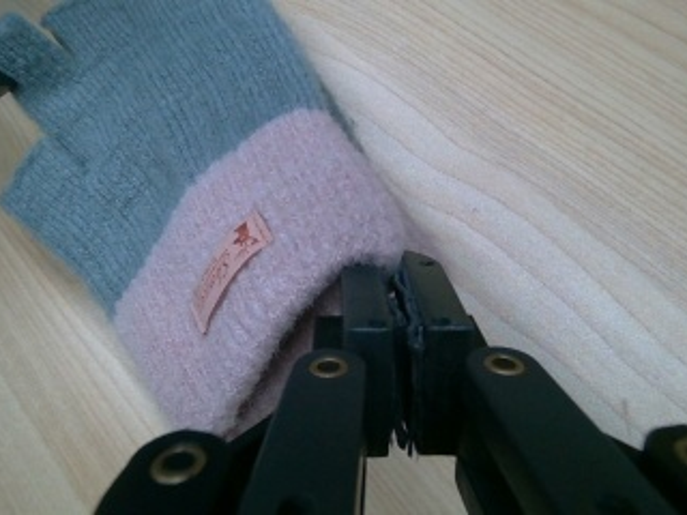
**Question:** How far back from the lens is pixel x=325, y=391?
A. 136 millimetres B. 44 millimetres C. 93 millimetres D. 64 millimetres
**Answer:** D

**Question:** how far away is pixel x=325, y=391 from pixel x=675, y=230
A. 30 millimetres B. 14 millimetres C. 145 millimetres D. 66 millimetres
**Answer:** C

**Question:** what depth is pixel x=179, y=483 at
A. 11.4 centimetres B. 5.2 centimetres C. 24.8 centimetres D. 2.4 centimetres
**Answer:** B

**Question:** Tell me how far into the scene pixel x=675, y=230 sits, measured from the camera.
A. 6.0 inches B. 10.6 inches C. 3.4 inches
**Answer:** A

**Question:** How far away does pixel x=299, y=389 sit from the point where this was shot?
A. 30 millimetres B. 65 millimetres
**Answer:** B

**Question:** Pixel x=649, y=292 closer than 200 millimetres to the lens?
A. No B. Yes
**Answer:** B

